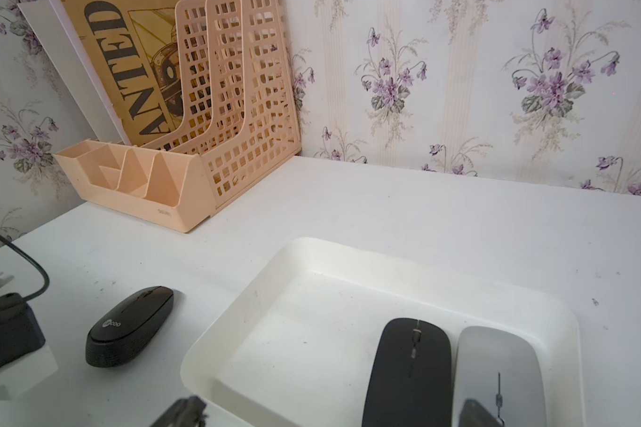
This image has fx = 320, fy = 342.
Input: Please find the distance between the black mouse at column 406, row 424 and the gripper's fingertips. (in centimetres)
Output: 15.4
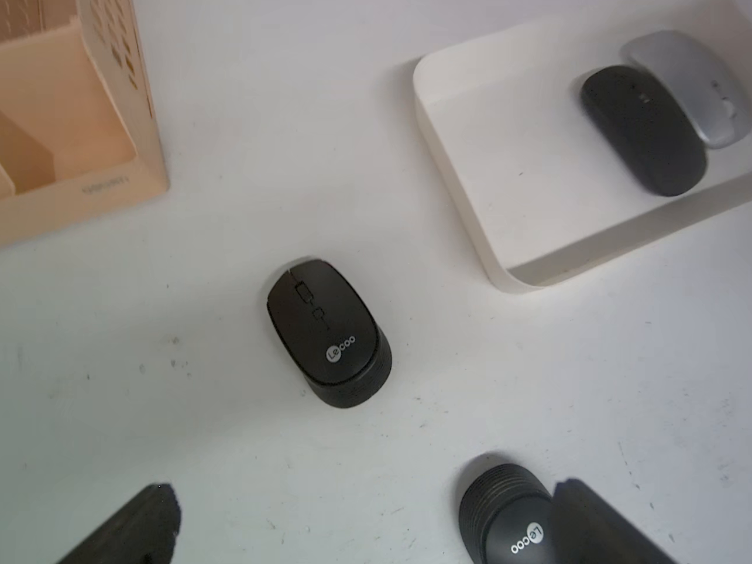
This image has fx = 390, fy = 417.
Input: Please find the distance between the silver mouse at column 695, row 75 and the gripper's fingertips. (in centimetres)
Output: 40.7
